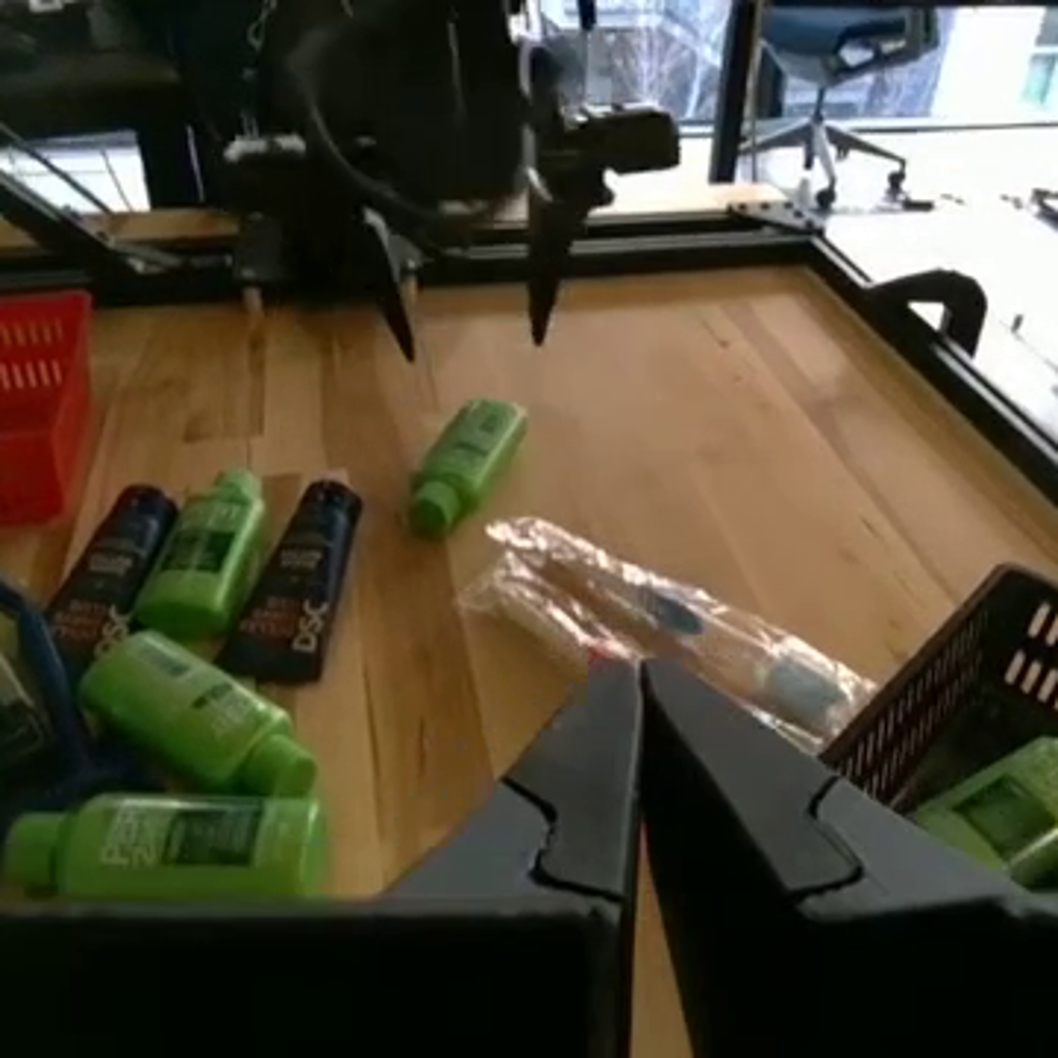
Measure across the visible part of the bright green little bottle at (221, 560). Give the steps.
Actual span ≈ 4.0 cm
Endpoints: (172, 537), (251, 575)
Span in pixels = √((251 − 172)² + (575 − 537)²) = 88 px
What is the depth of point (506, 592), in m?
0.421
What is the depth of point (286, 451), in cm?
51.8
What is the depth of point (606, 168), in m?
0.383
